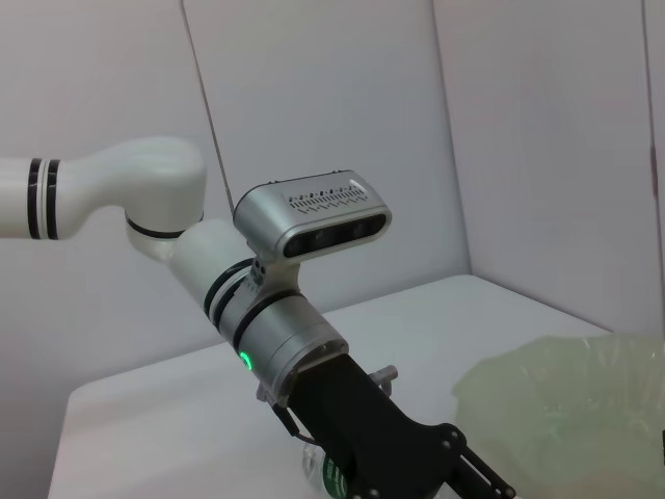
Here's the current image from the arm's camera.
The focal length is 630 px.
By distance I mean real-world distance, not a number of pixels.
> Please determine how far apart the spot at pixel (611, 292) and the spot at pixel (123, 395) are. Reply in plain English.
Straight-line distance, the spot at pixel (611, 292) to the spot at pixel (123, 395): 584 mm.
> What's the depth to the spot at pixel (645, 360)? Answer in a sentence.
The distance between the camera and the spot at pixel (645, 360) comes out to 558 mm.
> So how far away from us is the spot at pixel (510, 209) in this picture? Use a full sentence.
The range from the camera to the spot at pixel (510, 209) is 839 mm.
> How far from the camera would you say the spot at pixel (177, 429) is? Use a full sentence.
The z-distance from the camera to the spot at pixel (177, 429) is 667 mm.
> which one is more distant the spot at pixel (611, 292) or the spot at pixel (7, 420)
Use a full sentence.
From the camera's viewpoint, the farther of the spot at pixel (611, 292) and the spot at pixel (7, 420) is the spot at pixel (7, 420).
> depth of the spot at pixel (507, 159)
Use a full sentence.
From the lens, the spot at pixel (507, 159) is about 815 mm away.
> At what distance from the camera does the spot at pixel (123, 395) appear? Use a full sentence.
The spot at pixel (123, 395) appears at a camera distance of 779 mm.
